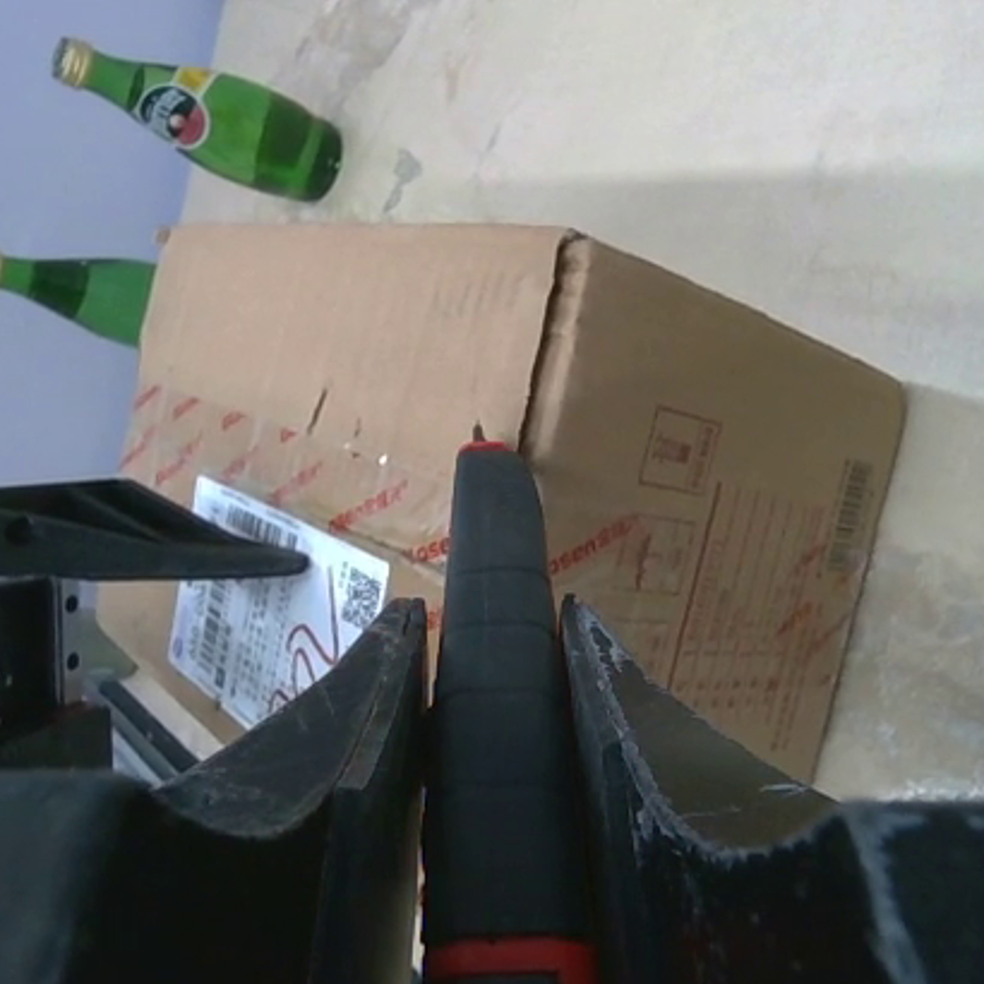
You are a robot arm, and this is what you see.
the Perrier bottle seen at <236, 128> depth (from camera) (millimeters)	615
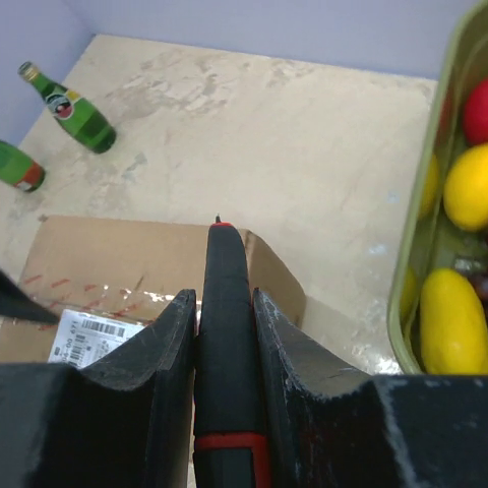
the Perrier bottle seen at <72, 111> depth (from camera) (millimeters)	651
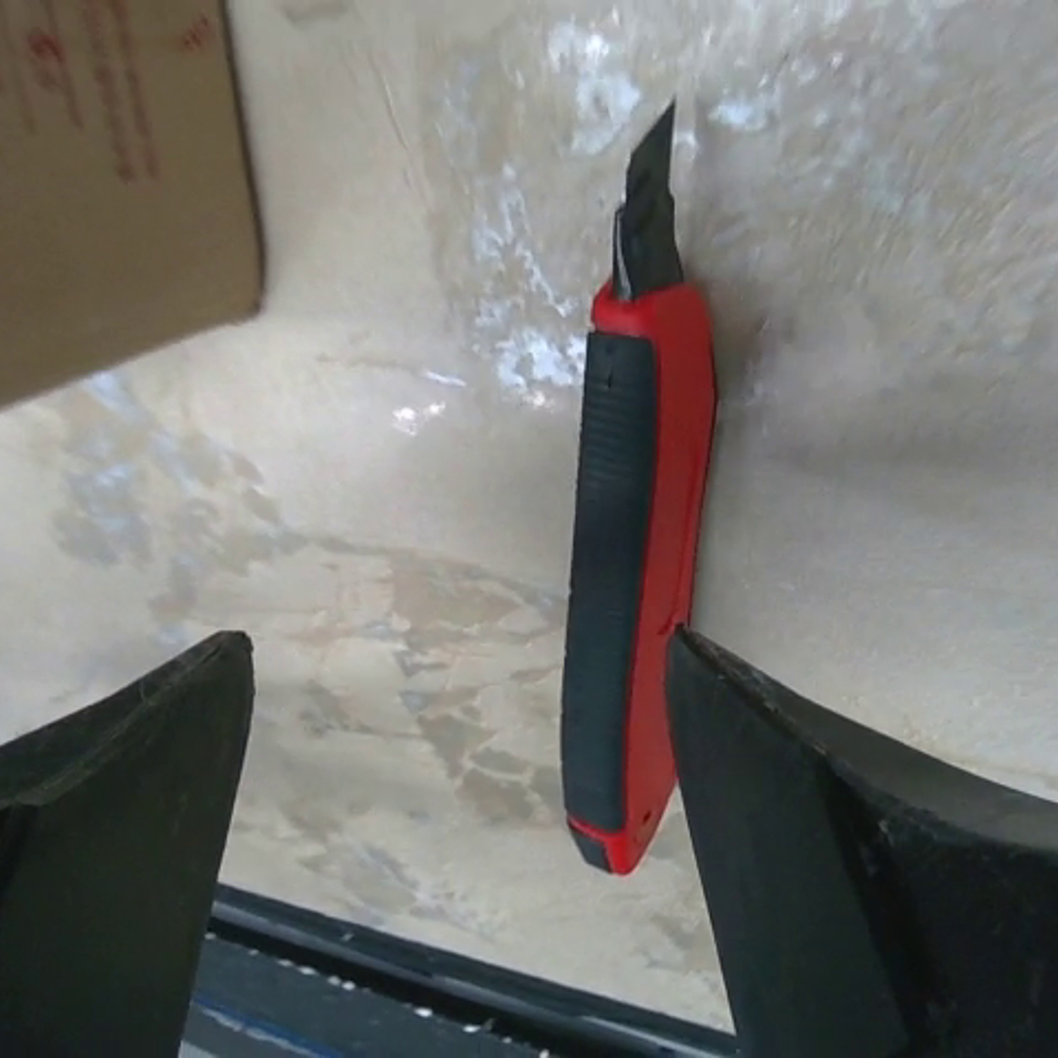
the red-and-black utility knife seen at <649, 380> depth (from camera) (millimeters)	158
